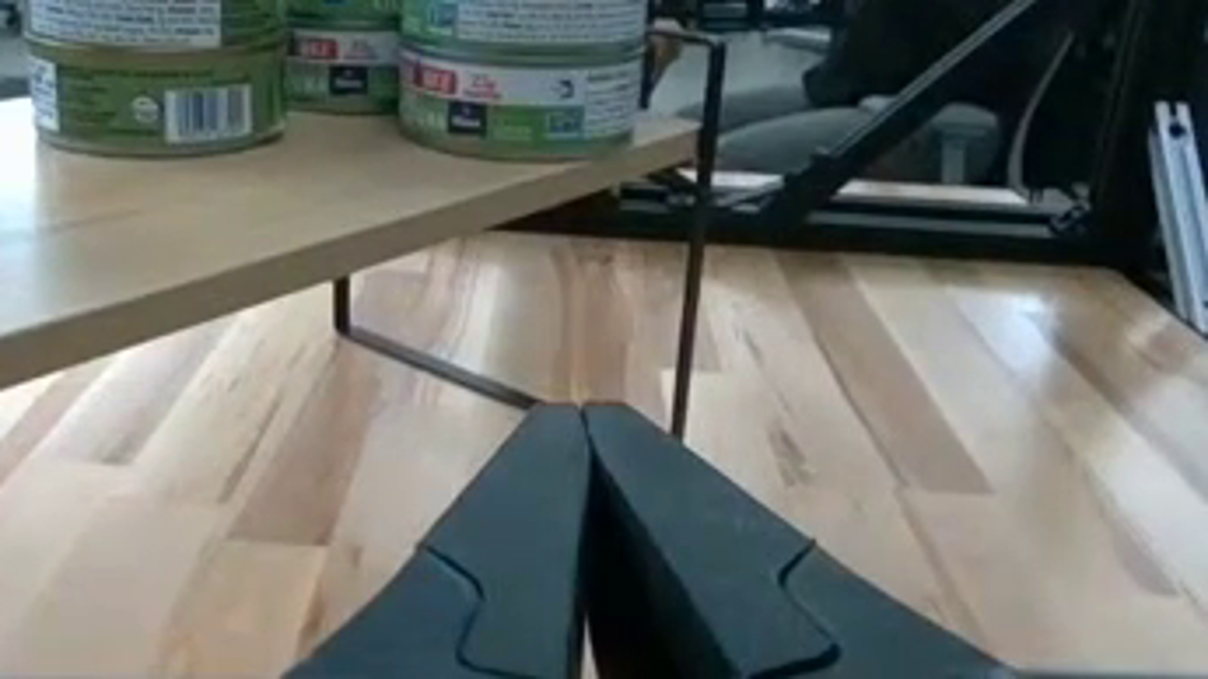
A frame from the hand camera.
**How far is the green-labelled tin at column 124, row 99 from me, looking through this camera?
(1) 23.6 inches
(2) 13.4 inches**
2

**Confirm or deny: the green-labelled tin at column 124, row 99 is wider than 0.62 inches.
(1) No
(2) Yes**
2

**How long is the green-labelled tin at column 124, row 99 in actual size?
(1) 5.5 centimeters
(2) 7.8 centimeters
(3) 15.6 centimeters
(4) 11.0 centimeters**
2

